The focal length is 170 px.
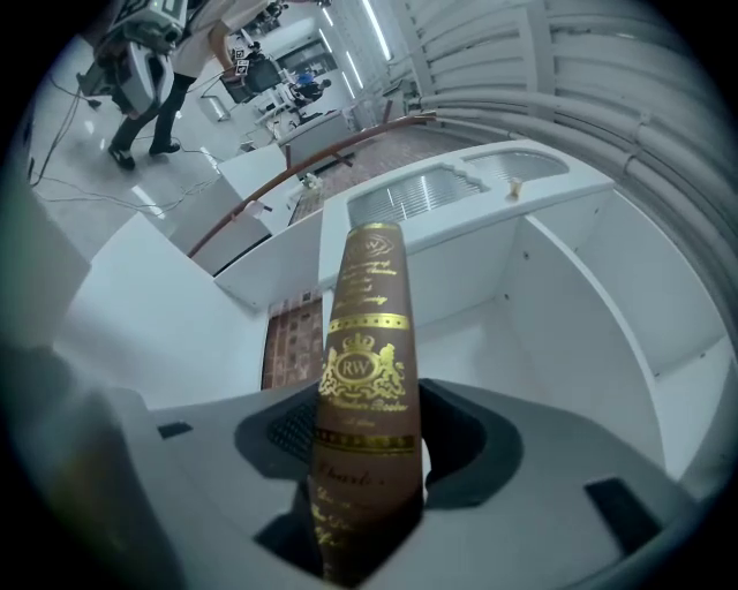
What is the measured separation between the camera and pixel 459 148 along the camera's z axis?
3.700 ft

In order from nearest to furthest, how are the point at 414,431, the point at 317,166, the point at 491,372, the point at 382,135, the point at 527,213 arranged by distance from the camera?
the point at 414,431
the point at 527,213
the point at 491,372
the point at 317,166
the point at 382,135

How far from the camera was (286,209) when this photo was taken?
4.173 ft

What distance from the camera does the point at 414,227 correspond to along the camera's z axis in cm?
22.8

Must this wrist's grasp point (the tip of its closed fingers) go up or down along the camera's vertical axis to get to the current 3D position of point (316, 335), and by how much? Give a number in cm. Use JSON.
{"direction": "down", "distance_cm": 10.2}

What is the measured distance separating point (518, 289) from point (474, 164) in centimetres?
28.1

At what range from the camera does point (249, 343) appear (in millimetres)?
571

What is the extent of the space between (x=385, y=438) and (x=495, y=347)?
0.372 meters

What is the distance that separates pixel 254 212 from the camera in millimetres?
620

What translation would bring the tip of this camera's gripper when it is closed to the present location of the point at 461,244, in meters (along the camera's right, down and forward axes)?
(0.134, -0.121, 0.120)

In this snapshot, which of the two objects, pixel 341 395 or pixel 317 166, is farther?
pixel 317 166

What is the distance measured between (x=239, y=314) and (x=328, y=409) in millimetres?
720

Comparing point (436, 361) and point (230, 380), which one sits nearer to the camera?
point (436, 361)

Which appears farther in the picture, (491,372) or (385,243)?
(491,372)

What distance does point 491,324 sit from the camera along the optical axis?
34.6 centimetres

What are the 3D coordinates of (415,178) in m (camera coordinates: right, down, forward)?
(0.096, -0.253, 0.336)

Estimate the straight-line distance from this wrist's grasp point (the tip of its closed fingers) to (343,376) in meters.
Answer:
0.039

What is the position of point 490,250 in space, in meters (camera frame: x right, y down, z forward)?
(0.188, -0.067, 0.242)

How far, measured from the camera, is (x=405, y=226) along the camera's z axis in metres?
0.238

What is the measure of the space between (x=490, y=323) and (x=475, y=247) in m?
0.213

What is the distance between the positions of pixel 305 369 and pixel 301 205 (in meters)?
1.454

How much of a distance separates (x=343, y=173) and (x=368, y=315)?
1.963 metres

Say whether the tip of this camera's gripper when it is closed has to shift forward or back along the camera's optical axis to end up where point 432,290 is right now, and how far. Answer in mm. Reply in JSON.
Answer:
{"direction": "forward", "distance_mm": 197}

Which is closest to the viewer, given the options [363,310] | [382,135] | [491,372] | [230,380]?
[363,310]

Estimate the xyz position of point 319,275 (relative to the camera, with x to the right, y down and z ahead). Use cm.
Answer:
(-7.5, -2.5, 24.5)

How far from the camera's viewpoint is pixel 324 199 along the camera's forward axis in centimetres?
130.5

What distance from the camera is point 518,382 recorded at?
0.264m
